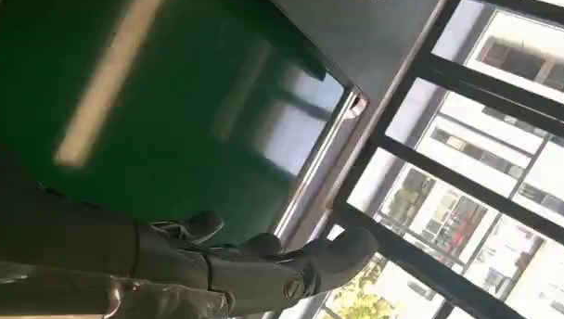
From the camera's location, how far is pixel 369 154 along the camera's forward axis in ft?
9.09

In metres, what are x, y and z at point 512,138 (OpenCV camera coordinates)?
(1.492, -0.138, 2.641)

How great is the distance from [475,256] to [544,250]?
376 millimetres

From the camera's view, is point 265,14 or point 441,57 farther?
point 441,57

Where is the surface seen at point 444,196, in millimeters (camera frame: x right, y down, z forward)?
(1102, 246, 2778)

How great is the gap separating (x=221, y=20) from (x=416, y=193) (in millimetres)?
2698

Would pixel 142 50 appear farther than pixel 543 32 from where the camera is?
No

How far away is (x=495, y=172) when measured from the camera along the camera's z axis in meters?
2.67

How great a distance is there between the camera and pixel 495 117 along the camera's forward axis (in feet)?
8.84

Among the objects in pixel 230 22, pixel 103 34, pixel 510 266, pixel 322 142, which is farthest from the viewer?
pixel 510 266

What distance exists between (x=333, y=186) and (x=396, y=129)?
618 millimetres

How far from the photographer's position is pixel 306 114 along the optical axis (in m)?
0.66

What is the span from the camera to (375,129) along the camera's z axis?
2.75m

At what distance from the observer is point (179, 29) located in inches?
13.74

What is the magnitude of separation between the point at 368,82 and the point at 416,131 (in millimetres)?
2338

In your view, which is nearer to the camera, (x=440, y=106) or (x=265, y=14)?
(x=265, y=14)

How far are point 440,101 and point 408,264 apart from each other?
1.13 meters

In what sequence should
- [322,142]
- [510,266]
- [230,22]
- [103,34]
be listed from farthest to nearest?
[510,266] > [322,142] > [230,22] > [103,34]

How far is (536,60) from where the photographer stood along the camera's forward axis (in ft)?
8.76

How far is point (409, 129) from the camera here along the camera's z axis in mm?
2828

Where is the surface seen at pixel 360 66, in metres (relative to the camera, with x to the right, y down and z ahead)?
(0.122, -0.146, 0.624)

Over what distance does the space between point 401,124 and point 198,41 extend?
2.59 metres

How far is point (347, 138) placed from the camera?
8.368 ft
